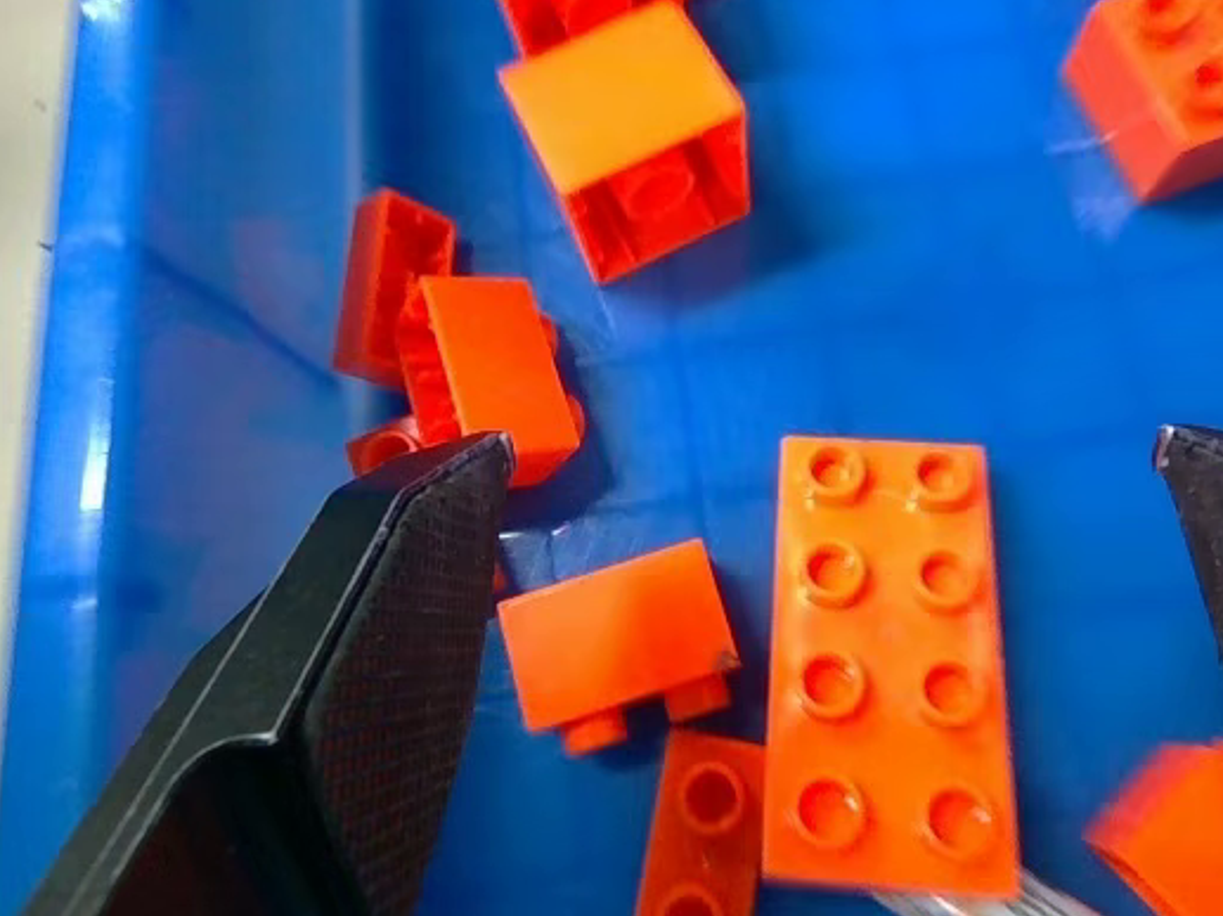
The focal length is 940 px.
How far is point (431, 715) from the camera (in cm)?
7.7
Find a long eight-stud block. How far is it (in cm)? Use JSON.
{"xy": [885, 656], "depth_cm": 11.8}
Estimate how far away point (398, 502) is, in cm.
7.7
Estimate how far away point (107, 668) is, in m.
0.09
